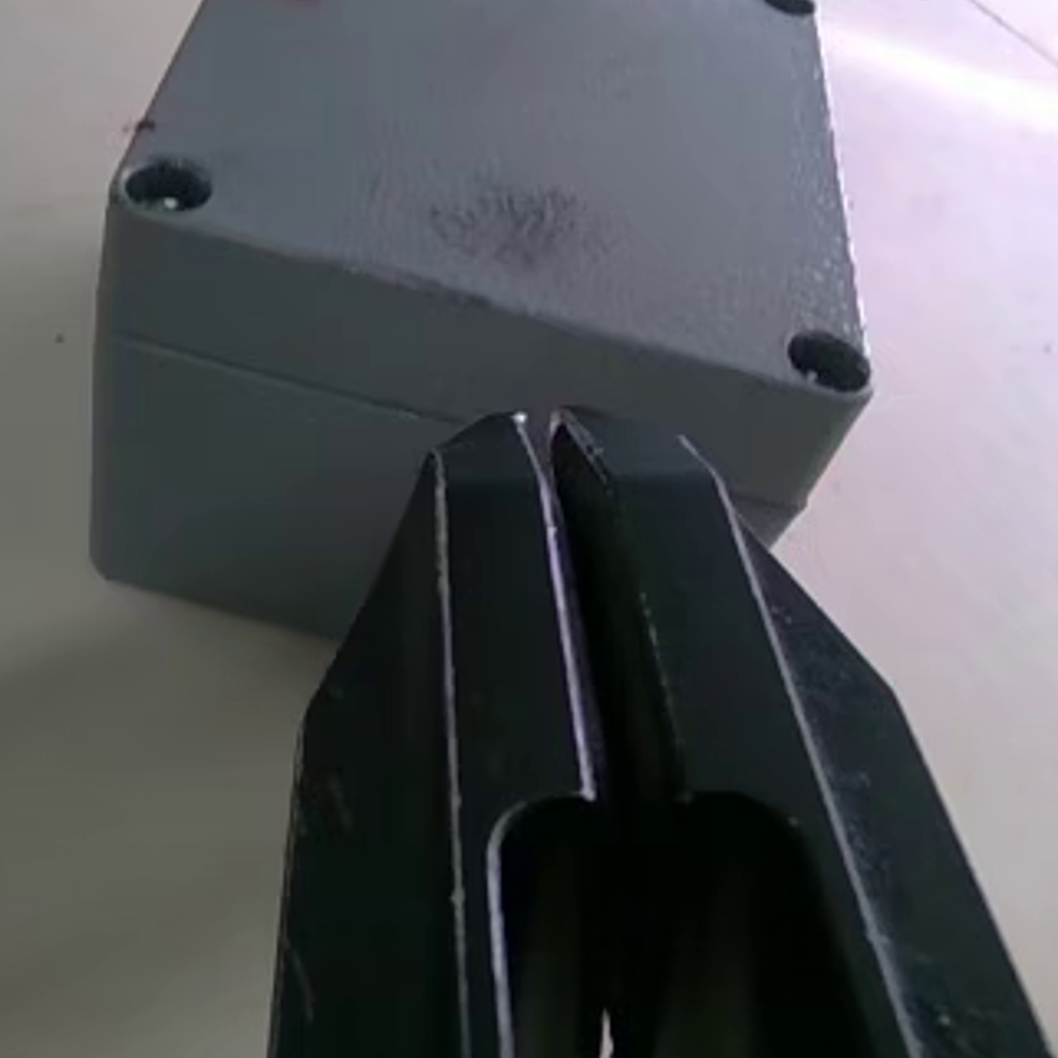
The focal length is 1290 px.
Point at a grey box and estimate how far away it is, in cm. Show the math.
Pixel: (476, 156)
Edges: (116, 187), (864, 389)
Span in the image = √((864 − 116)² + (389 − 187)²) = 775 px
Actual span ≈ 6.5 cm
Distance = focal length × actual span ÷ span in the image = 1290 × 6.5 ÷ 775 = 10.8 cm
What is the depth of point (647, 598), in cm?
7.2
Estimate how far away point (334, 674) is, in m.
0.072
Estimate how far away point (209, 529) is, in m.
0.130
